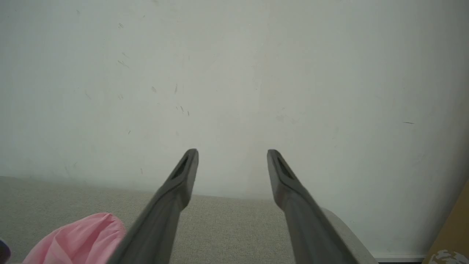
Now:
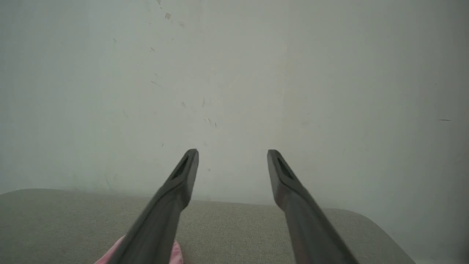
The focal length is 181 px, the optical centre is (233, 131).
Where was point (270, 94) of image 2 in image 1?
[246, 85]
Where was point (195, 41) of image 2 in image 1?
[169, 21]
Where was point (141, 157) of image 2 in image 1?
[105, 144]
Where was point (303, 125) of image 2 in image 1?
[278, 119]
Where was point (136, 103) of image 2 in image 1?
[100, 85]
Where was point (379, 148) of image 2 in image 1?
[348, 146]
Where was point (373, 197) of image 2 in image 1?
[339, 192]
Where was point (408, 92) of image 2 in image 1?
[378, 93]
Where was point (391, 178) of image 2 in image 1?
[356, 174]
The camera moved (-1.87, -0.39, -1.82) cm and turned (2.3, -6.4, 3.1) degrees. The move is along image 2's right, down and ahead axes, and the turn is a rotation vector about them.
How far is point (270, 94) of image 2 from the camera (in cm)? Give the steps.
Same point in image 1: (246, 85)
Lens distortion: small
Corrected for the turn = (246, 85) rotated by (-2.3, 6.4, -3.1) degrees = (264, 91)
Disparity in x = 264 - 270 = -6 px, too small to triangulate
Estimated depth ≈ 51.8 cm
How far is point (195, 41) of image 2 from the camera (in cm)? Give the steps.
Same point in image 1: (169, 21)
Lens distortion: small
Corrected for the turn = (169, 21) rotated by (-2.3, 6.4, -3.1) degrees = (187, 37)
Disparity in x = 187 - 195 = -8 px, too small to triangulate
Estimated depth ≈ 50.8 cm
